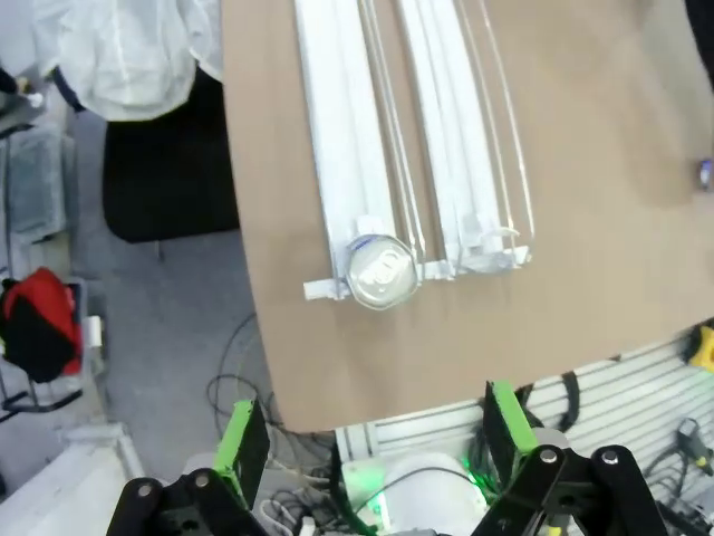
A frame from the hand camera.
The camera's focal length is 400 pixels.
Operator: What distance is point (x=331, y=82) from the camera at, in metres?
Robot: 0.391
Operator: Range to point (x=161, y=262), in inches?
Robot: 50.2
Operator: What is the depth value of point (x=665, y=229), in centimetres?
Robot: 44.4
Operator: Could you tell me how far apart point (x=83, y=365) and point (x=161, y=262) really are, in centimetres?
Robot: 46.4
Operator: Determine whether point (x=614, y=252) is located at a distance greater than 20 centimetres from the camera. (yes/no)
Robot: Yes
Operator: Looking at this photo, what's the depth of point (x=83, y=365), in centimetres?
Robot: 114.0
